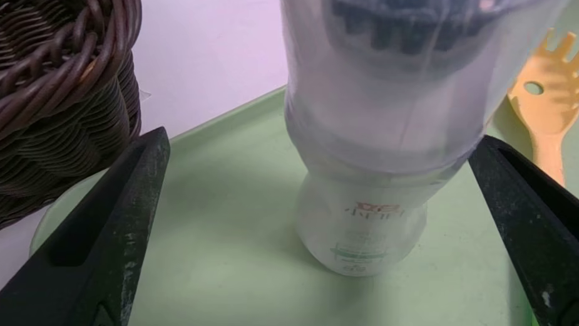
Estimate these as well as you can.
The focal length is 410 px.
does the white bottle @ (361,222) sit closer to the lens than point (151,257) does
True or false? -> True.
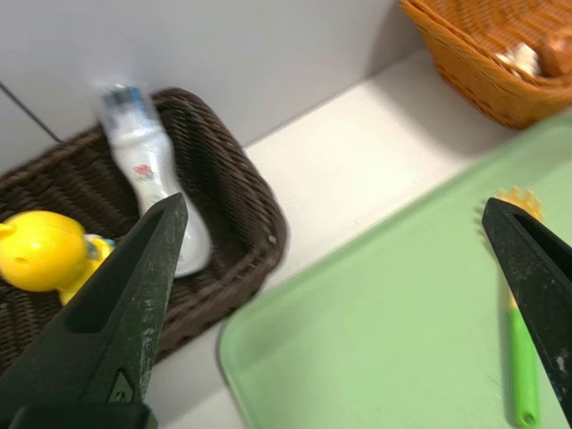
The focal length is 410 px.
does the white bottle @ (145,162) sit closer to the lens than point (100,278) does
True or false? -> False.
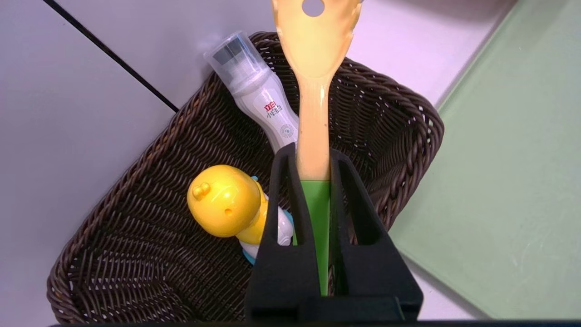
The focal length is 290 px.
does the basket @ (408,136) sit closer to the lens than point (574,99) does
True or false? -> True.
